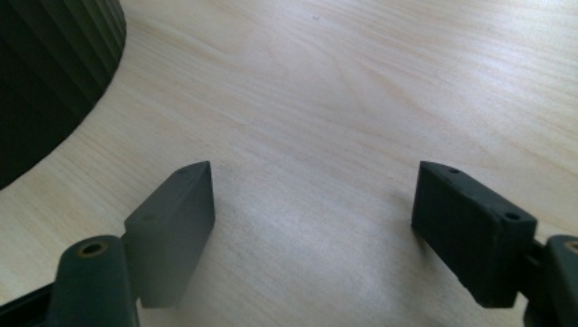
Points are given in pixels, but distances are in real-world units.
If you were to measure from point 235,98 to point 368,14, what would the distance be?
0.303 ft

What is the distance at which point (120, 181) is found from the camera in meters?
0.115

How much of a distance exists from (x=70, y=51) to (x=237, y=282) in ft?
0.353

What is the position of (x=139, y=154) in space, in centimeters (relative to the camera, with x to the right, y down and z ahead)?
(-6.1, -0.3, 12.1)

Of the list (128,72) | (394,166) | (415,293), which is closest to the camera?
(415,293)

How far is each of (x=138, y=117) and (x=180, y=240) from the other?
82 mm

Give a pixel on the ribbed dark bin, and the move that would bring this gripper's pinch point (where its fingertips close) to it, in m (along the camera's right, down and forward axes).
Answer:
[47,75], offset (-0.097, -0.038, -0.005)

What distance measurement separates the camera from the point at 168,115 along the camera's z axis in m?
0.130

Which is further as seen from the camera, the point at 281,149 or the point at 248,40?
the point at 248,40

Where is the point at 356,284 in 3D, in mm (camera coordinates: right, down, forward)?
(22, 40, 97)

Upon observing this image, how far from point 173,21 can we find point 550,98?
191 mm

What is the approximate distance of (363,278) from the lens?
0.097 meters

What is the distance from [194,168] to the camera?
0.280 ft

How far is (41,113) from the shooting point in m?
0.112

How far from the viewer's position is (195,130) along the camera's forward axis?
12.7 centimetres

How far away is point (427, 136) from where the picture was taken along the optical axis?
4.90 inches

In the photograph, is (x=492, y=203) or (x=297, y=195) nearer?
(x=492, y=203)

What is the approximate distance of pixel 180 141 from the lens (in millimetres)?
124
